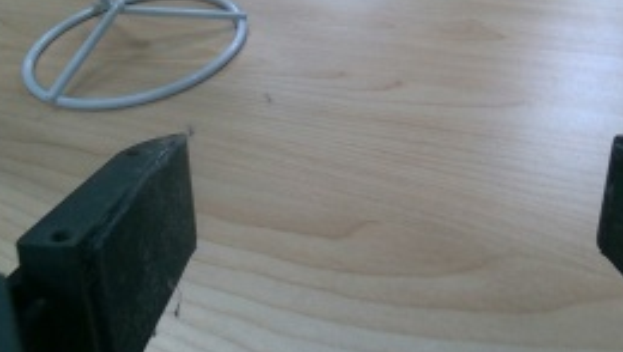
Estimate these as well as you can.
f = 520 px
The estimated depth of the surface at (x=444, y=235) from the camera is 0.205m.
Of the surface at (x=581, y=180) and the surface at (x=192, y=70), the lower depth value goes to the surface at (x=581, y=180).
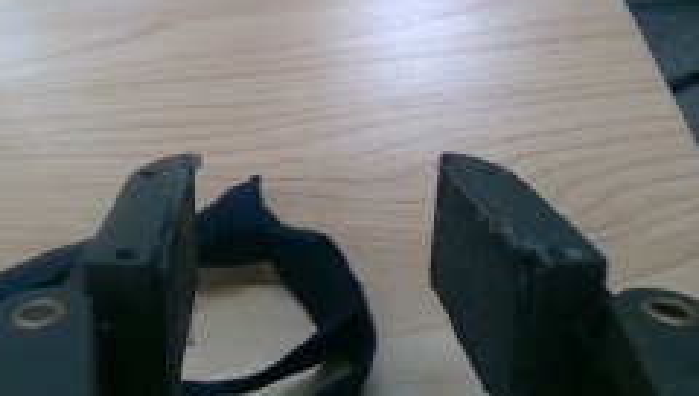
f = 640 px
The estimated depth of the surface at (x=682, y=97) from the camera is 1.117m.
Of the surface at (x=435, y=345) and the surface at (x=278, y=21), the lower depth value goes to the surface at (x=435, y=345).
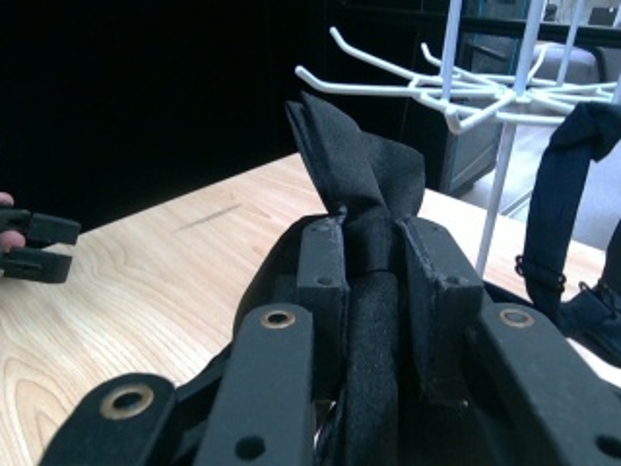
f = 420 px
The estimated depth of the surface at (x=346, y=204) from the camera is 0.116m.
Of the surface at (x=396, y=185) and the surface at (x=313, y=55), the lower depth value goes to the surface at (x=396, y=185).
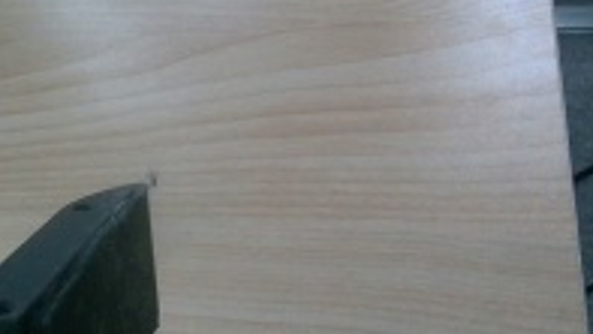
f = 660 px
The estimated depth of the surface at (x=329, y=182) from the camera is 0.174m.
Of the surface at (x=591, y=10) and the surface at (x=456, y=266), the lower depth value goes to the surface at (x=456, y=266).
